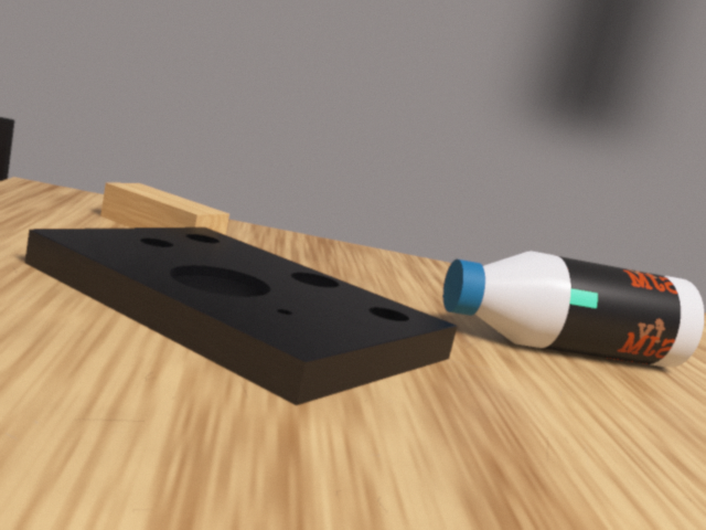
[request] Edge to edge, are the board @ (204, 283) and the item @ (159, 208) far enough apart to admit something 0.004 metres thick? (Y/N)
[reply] Y
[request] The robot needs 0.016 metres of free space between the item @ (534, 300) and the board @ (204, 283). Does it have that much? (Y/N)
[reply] Y
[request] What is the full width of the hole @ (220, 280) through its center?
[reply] Around 0.049 metres
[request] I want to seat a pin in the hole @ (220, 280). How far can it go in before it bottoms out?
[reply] Around 0.005 metres
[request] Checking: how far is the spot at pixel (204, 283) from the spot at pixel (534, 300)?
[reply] Around 0.174 metres
